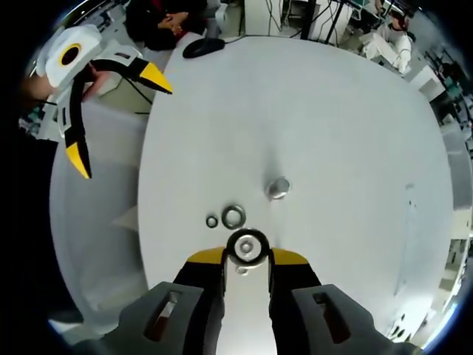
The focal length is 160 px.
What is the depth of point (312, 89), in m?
0.252
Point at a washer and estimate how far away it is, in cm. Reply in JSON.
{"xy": [237, 208], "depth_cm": 22.4}
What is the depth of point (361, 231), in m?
0.205
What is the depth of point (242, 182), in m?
0.230
